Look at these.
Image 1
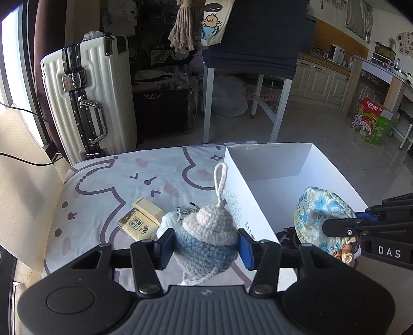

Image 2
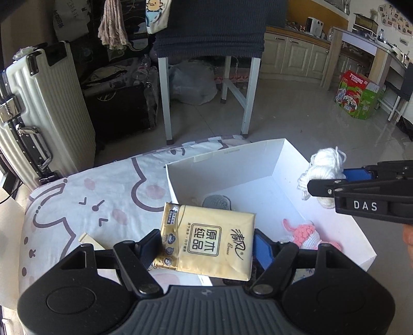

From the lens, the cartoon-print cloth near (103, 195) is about 42 cm away.
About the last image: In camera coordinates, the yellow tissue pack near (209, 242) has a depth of 13 cm.
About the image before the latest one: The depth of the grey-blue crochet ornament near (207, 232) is 13 cm.
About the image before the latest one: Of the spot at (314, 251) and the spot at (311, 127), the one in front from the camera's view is the spot at (314, 251).
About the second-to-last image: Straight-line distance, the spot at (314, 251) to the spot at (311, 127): 144 cm.
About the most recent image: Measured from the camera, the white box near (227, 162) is 38 cm away.
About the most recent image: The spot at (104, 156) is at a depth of 76 cm.
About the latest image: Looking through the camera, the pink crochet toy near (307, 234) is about 31 cm away.
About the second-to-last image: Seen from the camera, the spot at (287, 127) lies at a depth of 116 cm.
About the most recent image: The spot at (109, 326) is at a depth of 4 cm.
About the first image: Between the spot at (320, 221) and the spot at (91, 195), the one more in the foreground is the spot at (320, 221).
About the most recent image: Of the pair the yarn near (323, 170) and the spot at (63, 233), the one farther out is the spot at (63, 233).
